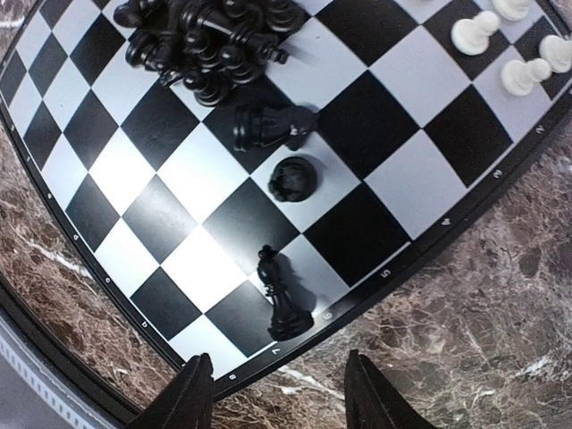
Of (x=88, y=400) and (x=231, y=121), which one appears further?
(x=88, y=400)

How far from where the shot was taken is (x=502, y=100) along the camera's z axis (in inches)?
3.88

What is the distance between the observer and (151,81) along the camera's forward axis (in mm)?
124

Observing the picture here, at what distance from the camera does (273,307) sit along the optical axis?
0.417ft

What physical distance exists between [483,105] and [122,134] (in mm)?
161

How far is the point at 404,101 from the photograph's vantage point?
0.352 feet

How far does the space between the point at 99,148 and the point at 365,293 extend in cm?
14.4

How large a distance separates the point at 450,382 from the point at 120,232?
20.3 cm

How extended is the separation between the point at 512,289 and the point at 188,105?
0.185 metres

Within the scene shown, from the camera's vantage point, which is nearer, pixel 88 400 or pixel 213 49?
pixel 213 49

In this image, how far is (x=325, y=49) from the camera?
0.109m

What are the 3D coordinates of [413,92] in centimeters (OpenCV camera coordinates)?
(5.3, -4.8, 10.6)

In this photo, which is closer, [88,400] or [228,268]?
[228,268]

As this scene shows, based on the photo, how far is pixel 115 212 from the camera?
0.139 meters

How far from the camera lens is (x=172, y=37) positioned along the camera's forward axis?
0.335ft

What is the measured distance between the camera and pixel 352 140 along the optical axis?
0.374ft

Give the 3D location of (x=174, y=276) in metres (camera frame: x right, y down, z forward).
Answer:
(-0.049, 0.029, 0.140)
